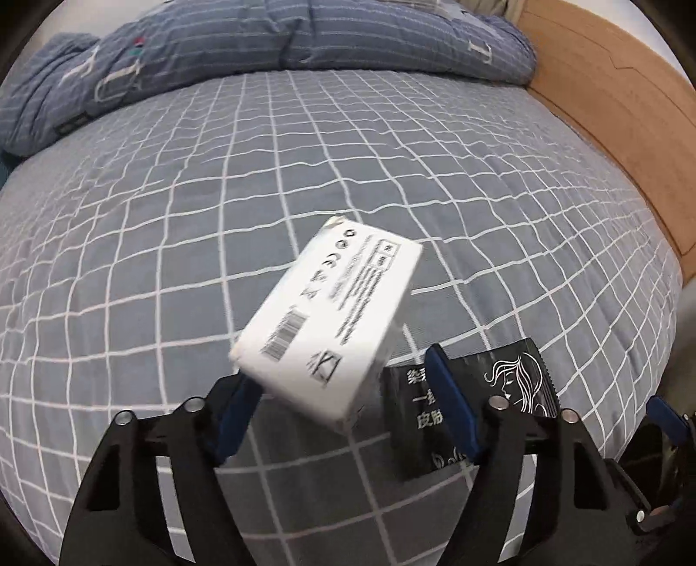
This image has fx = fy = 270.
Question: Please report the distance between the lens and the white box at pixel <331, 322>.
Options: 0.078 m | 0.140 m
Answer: 0.078 m

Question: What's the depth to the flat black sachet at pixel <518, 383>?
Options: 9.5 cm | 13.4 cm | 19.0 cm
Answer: 13.4 cm

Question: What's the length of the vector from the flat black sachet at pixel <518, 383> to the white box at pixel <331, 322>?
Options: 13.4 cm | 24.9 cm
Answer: 13.4 cm

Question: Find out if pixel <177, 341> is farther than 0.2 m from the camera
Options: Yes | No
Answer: No

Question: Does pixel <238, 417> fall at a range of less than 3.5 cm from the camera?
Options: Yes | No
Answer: No

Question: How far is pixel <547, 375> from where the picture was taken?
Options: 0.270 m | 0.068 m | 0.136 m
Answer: 0.136 m

